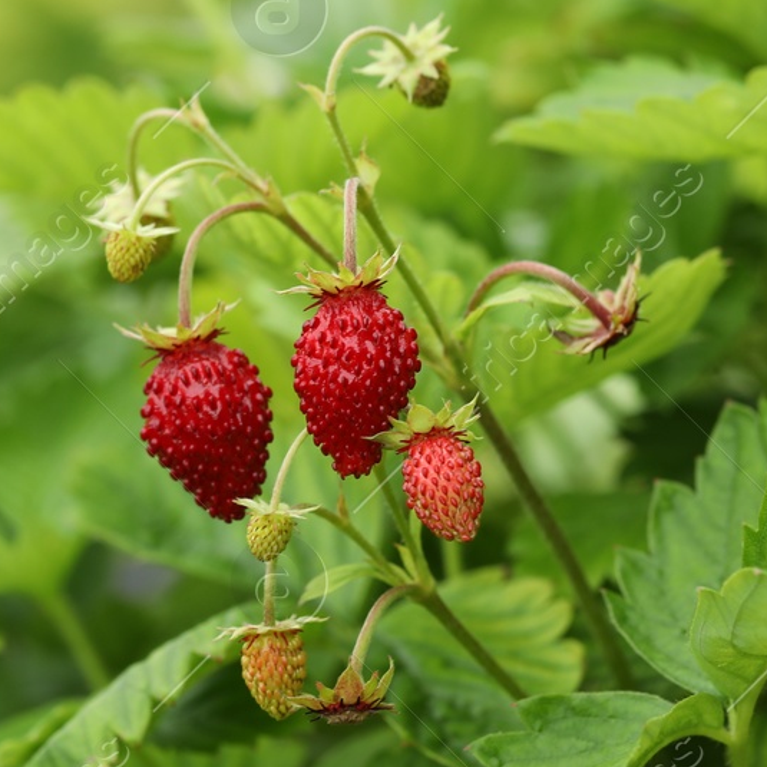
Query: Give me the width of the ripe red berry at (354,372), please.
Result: Roughly 0.9 centimetres.
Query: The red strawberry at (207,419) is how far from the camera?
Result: Roughly 20.0 centimetres.
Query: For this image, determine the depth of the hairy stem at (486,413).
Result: Roughly 20.2 centimetres.
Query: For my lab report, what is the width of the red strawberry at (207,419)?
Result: Roughly 1.0 centimetres.
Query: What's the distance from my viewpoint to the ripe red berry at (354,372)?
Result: Roughly 19.3 centimetres.
